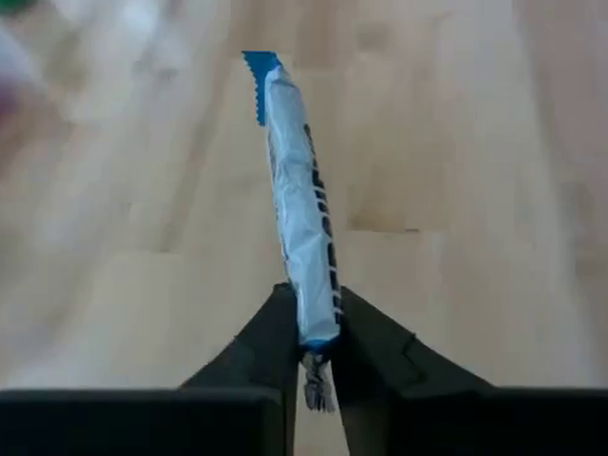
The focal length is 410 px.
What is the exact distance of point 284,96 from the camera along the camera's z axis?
112mm

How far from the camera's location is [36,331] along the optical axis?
190mm

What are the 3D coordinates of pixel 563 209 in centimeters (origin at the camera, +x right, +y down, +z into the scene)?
(10.4, -0.7, 17.3)

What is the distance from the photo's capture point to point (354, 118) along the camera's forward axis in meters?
0.222

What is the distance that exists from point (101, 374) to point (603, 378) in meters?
0.189

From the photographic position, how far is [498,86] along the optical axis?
0.214 metres

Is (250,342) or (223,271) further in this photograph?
(223,271)

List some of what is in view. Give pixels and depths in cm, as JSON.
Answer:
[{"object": "light blue-white candy packet", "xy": [302, 217], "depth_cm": 9.5}]

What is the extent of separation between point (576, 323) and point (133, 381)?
17.2 centimetres

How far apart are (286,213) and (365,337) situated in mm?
35

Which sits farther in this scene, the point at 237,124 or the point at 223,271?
the point at 237,124

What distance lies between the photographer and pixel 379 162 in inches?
7.99

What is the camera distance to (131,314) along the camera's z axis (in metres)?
0.185

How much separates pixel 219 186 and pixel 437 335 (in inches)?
5.02

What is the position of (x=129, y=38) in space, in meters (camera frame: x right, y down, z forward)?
(-0.138, -0.150, 0.315)

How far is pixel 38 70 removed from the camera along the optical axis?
1.049 feet

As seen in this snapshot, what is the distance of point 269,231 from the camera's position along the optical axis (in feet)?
0.639

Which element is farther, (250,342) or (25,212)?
(25,212)
